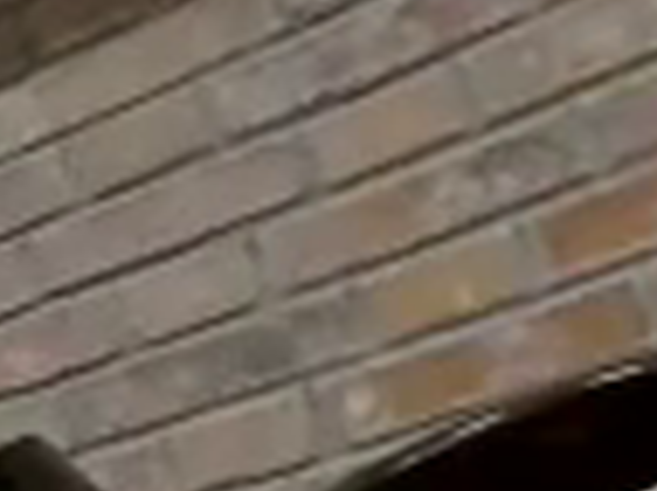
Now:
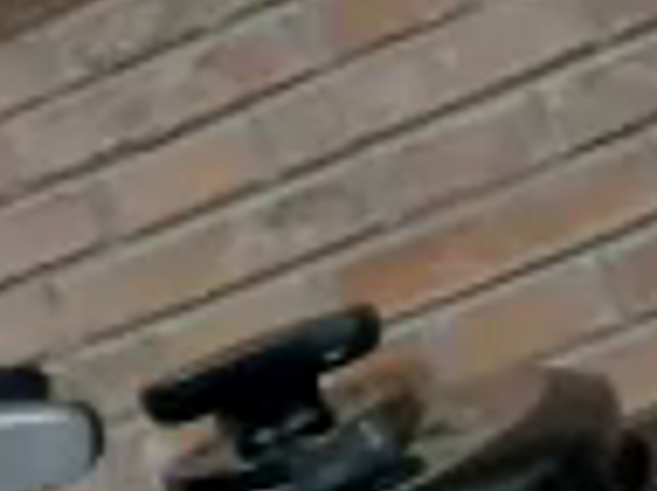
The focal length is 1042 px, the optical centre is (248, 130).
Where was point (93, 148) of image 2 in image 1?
[294, 100]
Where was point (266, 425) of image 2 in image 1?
moved
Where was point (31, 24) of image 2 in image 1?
out of view
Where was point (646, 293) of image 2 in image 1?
out of view
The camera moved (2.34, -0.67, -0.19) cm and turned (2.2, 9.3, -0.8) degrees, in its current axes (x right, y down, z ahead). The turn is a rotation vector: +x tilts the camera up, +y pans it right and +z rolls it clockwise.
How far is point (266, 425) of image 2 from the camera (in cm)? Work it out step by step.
Match in image 1: it moved, so can't triangulate
Estimated depth ≈ 36.7 cm
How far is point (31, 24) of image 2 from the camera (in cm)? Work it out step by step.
Match in image 1: out of view, so can't triangulate
Estimated depth ≈ 75.2 cm
